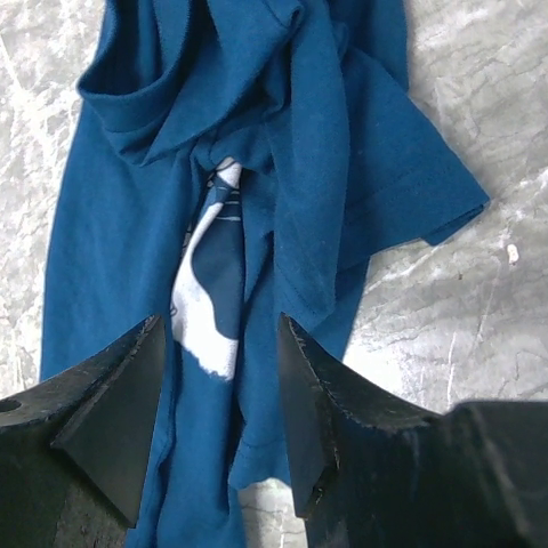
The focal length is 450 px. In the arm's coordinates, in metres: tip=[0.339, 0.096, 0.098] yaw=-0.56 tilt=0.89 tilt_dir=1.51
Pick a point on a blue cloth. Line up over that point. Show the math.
Blue cloth: pixel (288, 88)
Where the gripper would land: (294, 298)
Gap right in the image: about -0.002 m
Gap up in the image: about 0.090 m
Image right, in the arm's axes = (cos(yaw), sin(yaw)) = (cos(-0.56), sin(-0.56)) = (0.847, -0.531)
Image up, in the arm's axes = (-sin(yaw), cos(yaw)) = (0.531, 0.847)
Move = gap right * image right + gap up * image up = -0.002 * (0.847, -0.531) + 0.090 * (0.531, 0.847) = (0.046, 0.077) m
New position = tip + move = (0.339, 0.096) + (0.046, 0.077) = (0.385, 0.173) m
Distance to move = sqrt(0.046^2 + 0.077^2) = 0.090 m
Lined up to begin with (within 0.02 m)? 0.090 >= 0.02, so no
